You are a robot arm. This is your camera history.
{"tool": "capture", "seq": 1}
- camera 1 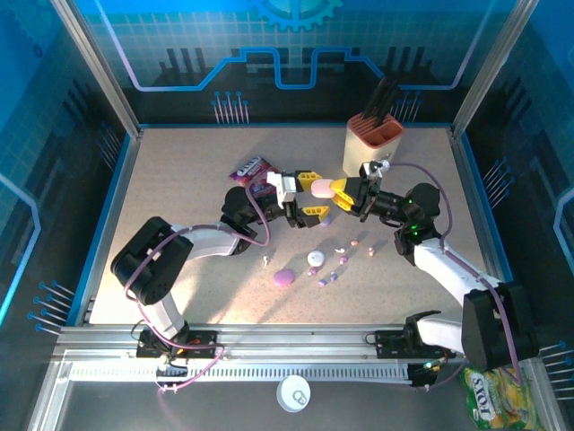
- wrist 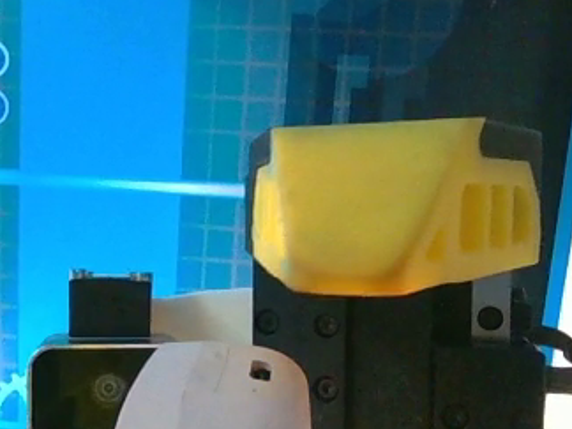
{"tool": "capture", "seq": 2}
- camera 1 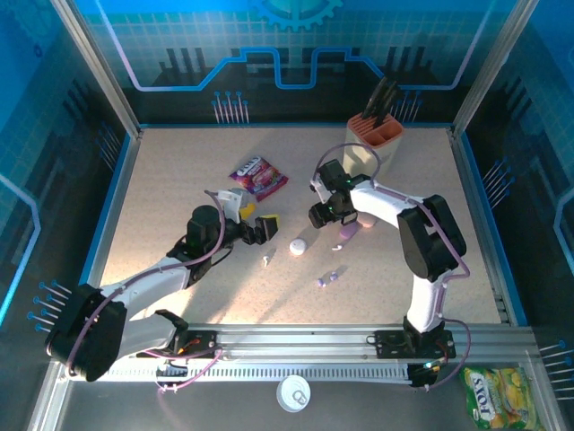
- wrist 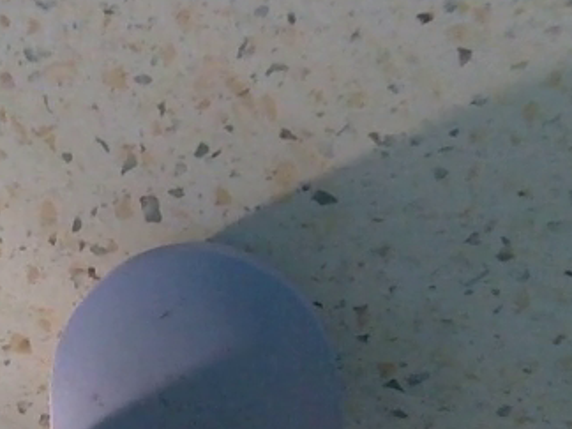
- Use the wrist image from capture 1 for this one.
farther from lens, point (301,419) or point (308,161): point (308,161)
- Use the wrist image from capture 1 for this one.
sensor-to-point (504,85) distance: 77.9 centimetres
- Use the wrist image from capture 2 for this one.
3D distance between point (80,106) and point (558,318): 8.6 centimetres
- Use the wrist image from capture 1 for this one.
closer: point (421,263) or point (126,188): point (421,263)
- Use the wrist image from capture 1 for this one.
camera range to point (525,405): 16.1 centimetres
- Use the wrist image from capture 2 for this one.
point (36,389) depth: 11.3 centimetres
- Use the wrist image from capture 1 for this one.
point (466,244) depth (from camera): 11.2 centimetres
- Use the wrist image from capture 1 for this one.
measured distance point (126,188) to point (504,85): 42.5 centimetres
